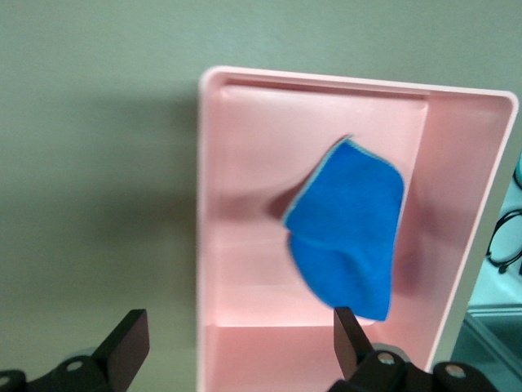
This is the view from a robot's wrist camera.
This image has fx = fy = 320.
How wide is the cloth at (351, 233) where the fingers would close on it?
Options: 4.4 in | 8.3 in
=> 4.4 in
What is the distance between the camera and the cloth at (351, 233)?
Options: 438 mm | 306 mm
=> 306 mm
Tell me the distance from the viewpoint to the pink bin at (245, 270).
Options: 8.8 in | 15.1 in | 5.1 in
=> 15.1 in
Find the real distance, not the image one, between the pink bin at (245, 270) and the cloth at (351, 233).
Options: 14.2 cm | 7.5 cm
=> 14.2 cm
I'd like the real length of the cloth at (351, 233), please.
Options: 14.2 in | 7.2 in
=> 7.2 in
